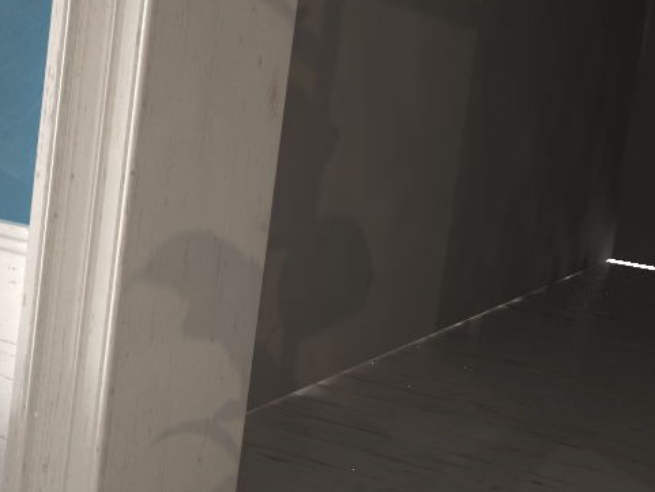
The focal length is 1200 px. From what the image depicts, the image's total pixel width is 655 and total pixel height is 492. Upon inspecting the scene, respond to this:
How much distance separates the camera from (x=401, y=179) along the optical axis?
12.3ft

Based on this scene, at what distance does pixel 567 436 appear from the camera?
320 cm

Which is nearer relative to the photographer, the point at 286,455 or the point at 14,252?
the point at 14,252

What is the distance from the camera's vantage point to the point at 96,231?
1.56 metres

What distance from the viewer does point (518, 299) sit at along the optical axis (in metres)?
5.36

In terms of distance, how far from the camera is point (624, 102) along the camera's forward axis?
22.4 feet

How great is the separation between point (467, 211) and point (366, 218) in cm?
100

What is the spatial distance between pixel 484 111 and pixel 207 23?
2871 mm

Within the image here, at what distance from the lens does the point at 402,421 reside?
10.3 ft

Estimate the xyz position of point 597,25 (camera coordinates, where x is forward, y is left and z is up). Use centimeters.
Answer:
(587, -131, 107)

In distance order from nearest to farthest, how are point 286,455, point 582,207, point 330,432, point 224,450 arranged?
point 224,450
point 286,455
point 330,432
point 582,207

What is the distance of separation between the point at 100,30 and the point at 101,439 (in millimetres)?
535

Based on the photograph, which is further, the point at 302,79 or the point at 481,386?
the point at 481,386

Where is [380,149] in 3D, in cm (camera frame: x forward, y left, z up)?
(354, -16, 28)

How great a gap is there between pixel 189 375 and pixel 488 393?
1917 mm

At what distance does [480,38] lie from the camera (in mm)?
4221

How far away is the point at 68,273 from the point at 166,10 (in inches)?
14.5

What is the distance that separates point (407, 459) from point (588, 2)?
3413mm

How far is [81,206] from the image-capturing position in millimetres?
1566

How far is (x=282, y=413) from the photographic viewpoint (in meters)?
3.05

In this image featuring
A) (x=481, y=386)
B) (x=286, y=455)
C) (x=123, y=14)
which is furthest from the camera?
(x=481, y=386)

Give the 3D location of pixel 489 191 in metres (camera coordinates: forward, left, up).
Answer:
(4.66, -0.62, 0.21)
